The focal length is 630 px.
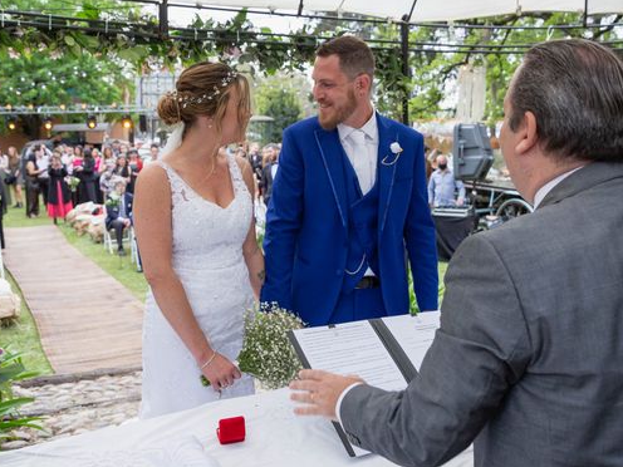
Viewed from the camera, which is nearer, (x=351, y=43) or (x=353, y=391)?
(x=353, y=391)

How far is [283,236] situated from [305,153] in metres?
0.40

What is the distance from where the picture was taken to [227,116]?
2718mm

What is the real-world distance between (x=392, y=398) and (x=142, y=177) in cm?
177

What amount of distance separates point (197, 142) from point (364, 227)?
2.75 ft

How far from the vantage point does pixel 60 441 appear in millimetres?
1773

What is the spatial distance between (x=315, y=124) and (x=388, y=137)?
35cm

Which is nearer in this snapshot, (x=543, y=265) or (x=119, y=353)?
(x=543, y=265)

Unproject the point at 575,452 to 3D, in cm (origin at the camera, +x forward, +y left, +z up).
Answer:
(99, -42, -34)

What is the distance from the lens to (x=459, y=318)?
1.01 m

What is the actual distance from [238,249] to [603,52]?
209 cm

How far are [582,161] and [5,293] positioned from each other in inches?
324

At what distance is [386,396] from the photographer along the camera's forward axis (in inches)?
46.9

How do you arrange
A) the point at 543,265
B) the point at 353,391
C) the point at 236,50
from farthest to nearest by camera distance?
the point at 236,50 → the point at 353,391 → the point at 543,265

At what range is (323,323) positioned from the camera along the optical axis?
9.63 feet

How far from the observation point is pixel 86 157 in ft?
62.3

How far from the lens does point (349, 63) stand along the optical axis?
2.87 m

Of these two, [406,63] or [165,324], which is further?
[406,63]

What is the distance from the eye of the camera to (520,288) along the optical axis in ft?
3.16

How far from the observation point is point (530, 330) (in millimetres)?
962

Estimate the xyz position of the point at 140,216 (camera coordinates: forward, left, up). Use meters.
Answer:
(2.61, 0.71, 0.07)

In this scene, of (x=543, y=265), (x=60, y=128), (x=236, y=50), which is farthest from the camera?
(x=60, y=128)

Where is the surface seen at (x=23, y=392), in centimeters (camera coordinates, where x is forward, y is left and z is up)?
(556, 251, -138)
